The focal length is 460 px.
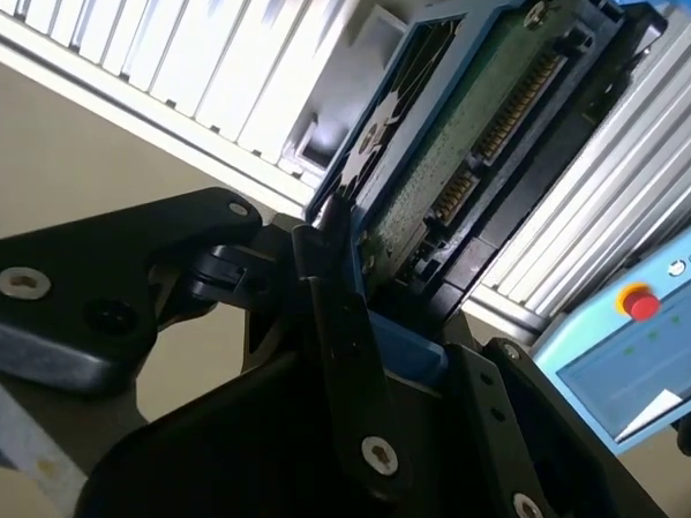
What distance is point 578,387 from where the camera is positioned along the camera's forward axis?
495 millimetres

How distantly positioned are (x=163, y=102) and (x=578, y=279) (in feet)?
1.439

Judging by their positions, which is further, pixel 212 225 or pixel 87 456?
pixel 212 225

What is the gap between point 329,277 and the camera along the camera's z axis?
11.3 cm

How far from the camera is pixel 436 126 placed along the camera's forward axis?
130 millimetres

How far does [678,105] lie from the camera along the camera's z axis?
0.398 metres

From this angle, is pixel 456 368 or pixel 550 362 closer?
pixel 456 368

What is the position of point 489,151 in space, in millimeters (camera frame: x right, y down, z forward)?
(34, -26, 109)

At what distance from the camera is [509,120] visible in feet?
0.348

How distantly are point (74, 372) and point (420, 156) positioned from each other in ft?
0.329

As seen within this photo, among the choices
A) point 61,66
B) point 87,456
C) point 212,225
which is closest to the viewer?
point 87,456

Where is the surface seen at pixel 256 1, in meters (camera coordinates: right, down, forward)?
(-0.069, -0.201, 0.353)

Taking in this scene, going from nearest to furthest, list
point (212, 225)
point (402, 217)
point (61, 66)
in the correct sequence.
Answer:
point (212, 225)
point (402, 217)
point (61, 66)

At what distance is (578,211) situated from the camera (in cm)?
44.1

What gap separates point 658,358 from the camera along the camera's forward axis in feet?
1.620

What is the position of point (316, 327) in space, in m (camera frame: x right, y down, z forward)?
(-0.005, 0.013, 0.086)

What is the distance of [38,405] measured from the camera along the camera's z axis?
0.198ft

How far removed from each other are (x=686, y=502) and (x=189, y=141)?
2.625m

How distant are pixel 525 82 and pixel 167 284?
91mm

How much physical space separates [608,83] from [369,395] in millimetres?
85

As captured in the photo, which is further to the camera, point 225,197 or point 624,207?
point 624,207

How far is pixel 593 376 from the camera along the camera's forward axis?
0.492 metres

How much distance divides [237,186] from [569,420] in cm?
36.6
